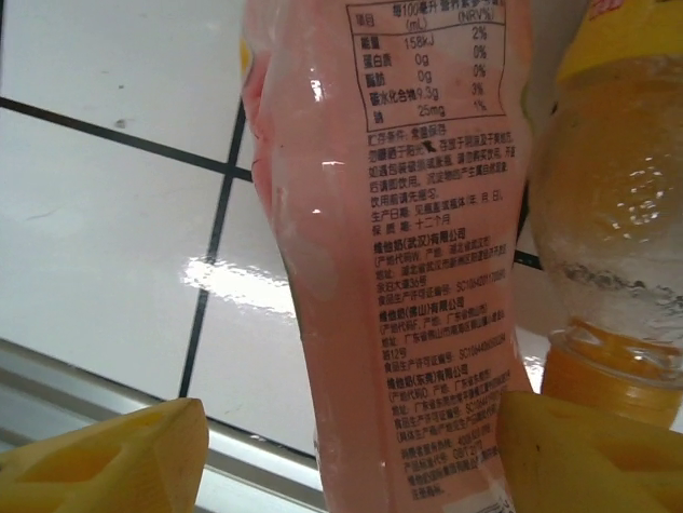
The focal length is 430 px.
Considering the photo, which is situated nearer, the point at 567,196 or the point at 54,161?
the point at 567,196

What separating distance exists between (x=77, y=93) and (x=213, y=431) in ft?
0.457

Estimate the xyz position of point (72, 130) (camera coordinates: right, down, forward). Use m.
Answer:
(-0.101, -0.047, 0.159)

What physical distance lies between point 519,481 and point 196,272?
125 mm

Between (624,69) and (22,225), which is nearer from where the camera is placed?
(624,69)

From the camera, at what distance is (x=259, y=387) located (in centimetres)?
16.5

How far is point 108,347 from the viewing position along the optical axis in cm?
17.4

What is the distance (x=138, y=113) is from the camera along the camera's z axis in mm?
153

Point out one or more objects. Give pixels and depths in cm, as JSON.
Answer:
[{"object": "pink plastic bottle", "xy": [395, 268], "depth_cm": 8.2}]

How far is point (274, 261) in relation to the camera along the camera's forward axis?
0.155 metres

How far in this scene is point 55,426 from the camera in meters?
0.181

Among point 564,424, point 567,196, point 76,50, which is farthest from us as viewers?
point 76,50

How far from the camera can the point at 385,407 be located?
0.087 meters

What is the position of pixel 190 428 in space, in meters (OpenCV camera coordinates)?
(-0.030, 0.034, 0.084)

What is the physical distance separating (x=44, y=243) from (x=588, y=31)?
0.196m

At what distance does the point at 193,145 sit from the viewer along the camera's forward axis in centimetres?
15.2

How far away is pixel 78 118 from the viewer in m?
0.158

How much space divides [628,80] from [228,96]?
11.6 centimetres
